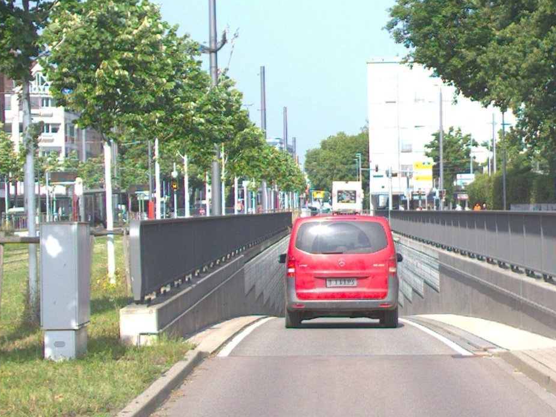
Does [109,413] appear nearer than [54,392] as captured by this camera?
Yes

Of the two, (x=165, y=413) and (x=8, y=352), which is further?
(x=8, y=352)

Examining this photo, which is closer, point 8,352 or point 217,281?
point 8,352

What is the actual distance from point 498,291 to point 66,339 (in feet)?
60.9

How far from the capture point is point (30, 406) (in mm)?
15264

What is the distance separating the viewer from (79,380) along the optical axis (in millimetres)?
18467

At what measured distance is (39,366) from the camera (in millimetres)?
20211

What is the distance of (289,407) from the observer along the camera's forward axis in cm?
1696

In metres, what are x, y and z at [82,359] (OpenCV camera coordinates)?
(-1.97, 1.50, 20.79)

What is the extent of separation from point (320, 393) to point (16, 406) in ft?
12.8

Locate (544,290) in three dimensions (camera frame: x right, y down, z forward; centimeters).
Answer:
(388, 119, 2975)

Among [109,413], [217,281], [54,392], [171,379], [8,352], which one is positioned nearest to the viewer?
[109,413]

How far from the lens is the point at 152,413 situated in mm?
15115

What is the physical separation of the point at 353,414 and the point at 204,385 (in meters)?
3.13

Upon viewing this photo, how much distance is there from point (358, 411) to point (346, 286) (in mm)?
16399

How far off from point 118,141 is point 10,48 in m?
10.3

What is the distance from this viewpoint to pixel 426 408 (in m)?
16.9

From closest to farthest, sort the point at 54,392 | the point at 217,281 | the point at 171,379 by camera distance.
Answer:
the point at 54,392 → the point at 171,379 → the point at 217,281

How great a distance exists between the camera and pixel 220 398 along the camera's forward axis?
17.8 meters

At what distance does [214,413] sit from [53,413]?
1812mm

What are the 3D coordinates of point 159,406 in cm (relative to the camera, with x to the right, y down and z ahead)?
(-90, 150, 1574)

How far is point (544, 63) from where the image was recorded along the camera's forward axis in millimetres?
78752

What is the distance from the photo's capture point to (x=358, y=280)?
107ft
